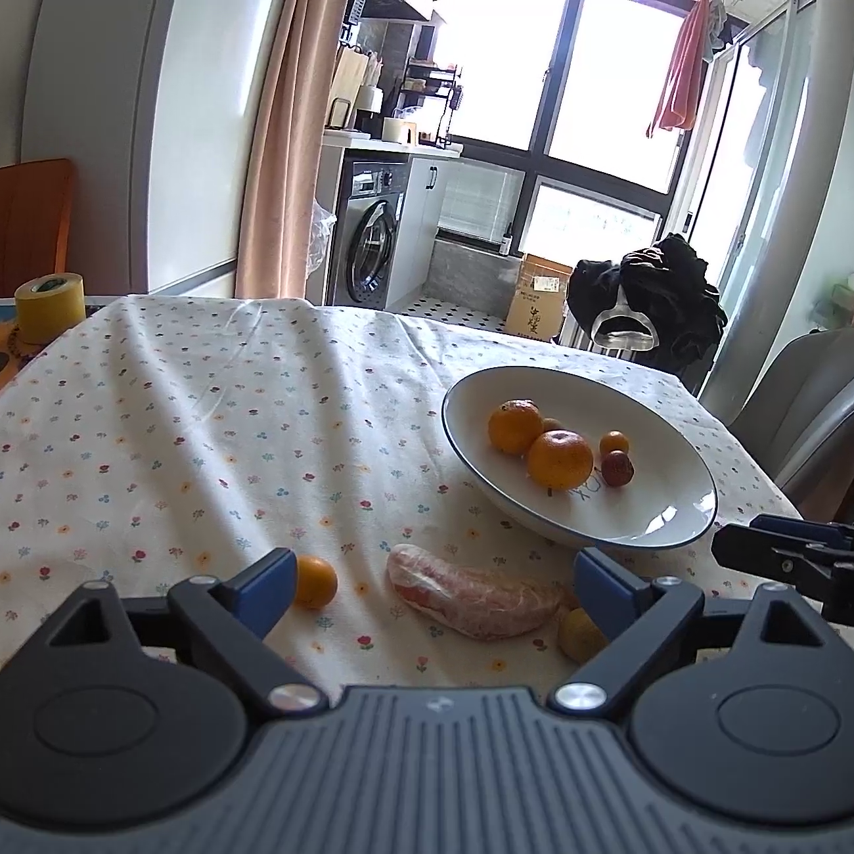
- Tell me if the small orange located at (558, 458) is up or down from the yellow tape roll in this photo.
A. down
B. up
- A.
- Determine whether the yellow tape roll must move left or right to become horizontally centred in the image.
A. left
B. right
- B.
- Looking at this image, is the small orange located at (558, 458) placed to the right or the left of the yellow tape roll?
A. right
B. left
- A.
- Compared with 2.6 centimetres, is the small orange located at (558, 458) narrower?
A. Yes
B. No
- B.
